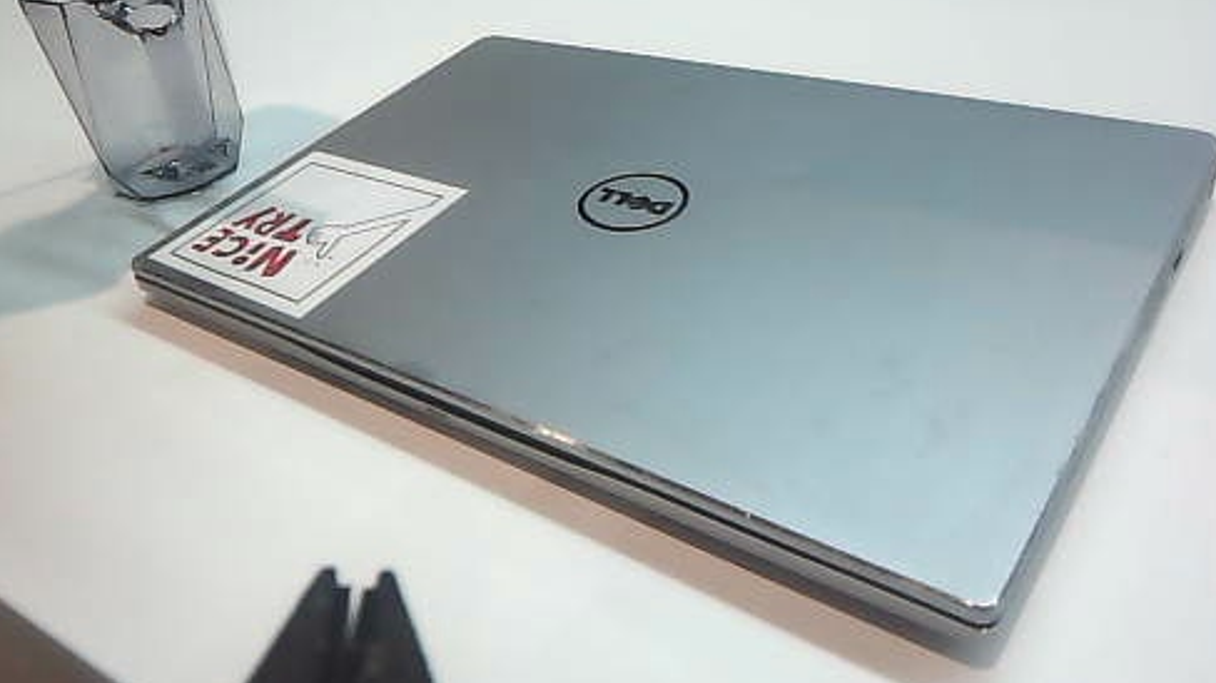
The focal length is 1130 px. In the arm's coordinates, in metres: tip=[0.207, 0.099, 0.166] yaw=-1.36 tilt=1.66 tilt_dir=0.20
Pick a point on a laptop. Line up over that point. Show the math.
Laptop: pixel (818, 322)
Spot straight below the gripper: below the image
Error right in the image ≈ 0.090 m
Error up in the image ≈ 0.212 m
Image right, in the arm's axes = (cos(yaw), sin(yaw)) = (cos(-1.36), sin(-1.36)) = (0.209, -0.978)
Image up, in the arm's axes = (-sin(yaw), cos(yaw)) = (0.978, 0.209)
Move = error right × image right + error up × image up = 0.090 × (0.209, -0.978) + 0.212 × (0.978, 0.209) = (0.226, -0.044) m
Goal = tip + move = (0.207, 0.099) + (0.226, -0.044) = (0.433, 0.055) m
Length of the move = √(0.226² + (-0.044)²) = 0.230 m
Lined up to begin with (within 0.02 m)? 0.230 ≥ 0.02, so no
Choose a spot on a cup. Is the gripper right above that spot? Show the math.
Cup: pixel (120, 16)
Spot straight below the gripper: below the image
Error right in the image ≈ -0.152 m
Error up in the image ≈ 0.381 m
Image right, in the arm's axes = (cos(yaw), sin(yaw)) = (cos(-1.36), sin(-1.36)) = (0.209, -0.978)
Image up, in the arm's axes = (-sin(yaw), cos(yaw)) = (0.978, 0.209)
Move = error right × image right + error up × image up = -0.152 × (0.209, -0.978) + 0.381 × (0.978, 0.209) = (0.341, 0.228) m
Goal = tip + move = (0.207, 0.099) + (0.341, 0.228) = (0.548, 0.327) m
Length of the move = √(0.341² + 0.228²) = 0.410 m
Lined up (within 0.02 m)? 0.410 ≥ 0.02, so no
